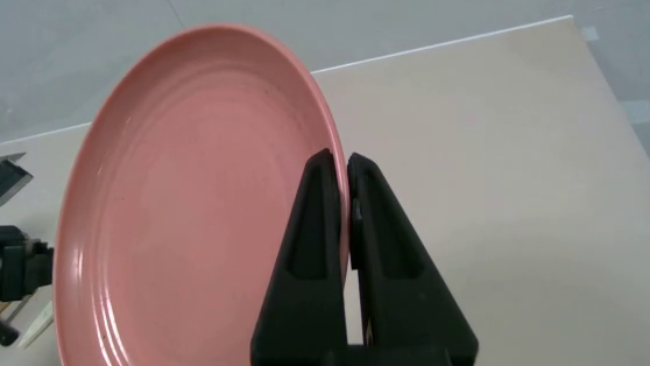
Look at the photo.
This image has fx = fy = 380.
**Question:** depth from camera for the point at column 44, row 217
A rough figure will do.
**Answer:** approx. 64cm

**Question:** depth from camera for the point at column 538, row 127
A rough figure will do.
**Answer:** approx. 39cm

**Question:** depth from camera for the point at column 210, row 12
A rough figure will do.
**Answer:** approx. 67cm

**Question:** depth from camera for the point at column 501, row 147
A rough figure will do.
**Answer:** approx. 39cm

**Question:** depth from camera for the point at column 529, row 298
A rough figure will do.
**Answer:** approx. 28cm

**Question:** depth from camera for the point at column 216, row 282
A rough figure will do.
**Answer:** approx. 15cm

